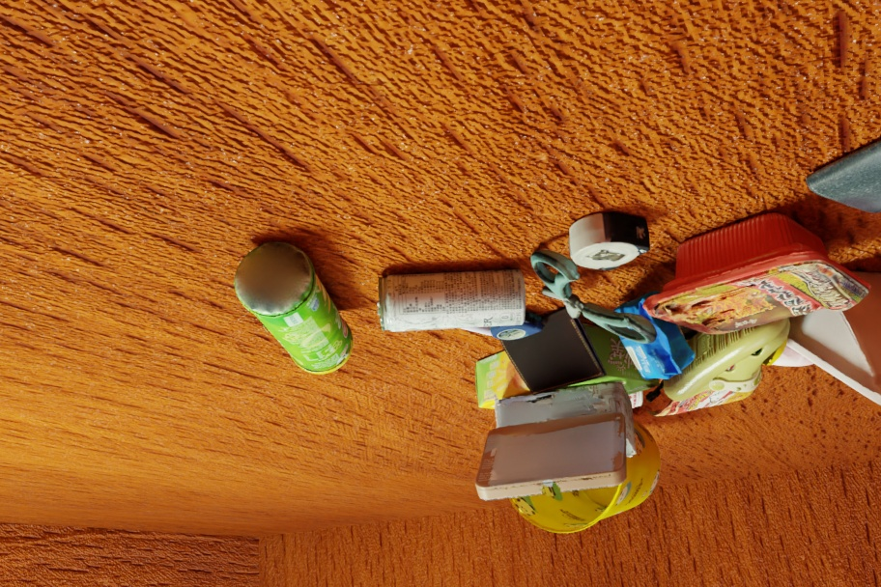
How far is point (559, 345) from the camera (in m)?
1.078
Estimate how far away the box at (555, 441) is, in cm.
113.2
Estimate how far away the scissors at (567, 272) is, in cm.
90.7
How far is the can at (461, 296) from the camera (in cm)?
90.4
